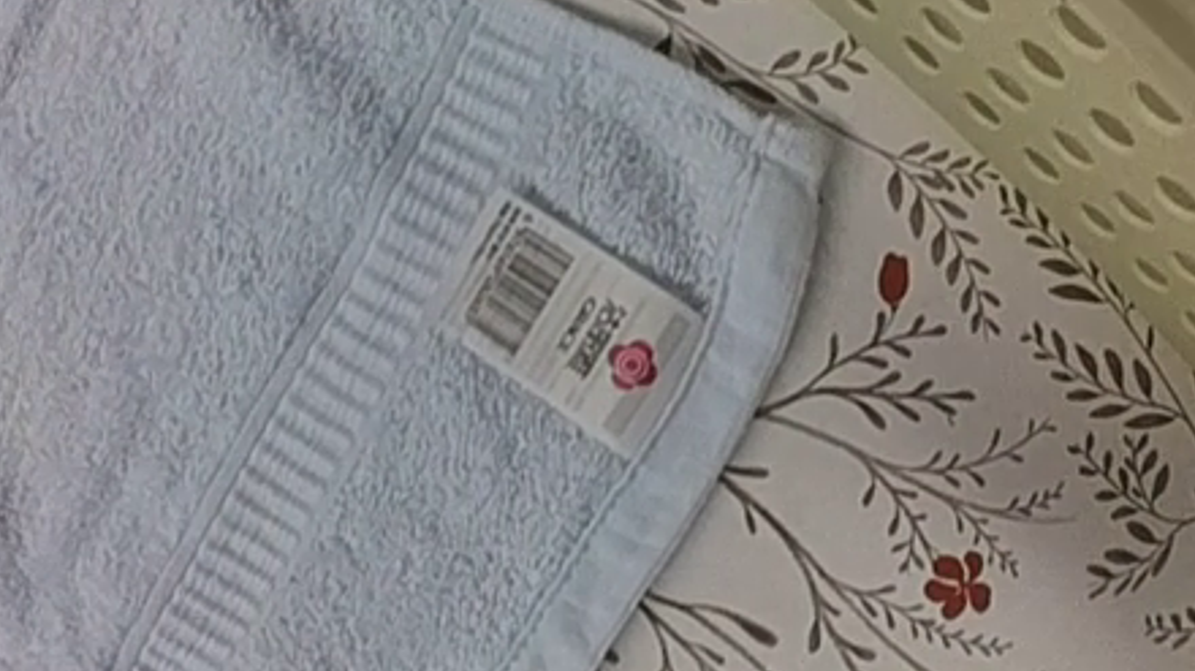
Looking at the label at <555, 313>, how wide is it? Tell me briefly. 30 millimetres, roughly.
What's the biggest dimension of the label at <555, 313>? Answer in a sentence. I'd say 49 millimetres.
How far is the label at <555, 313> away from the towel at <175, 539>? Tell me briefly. Around 97 millimetres.
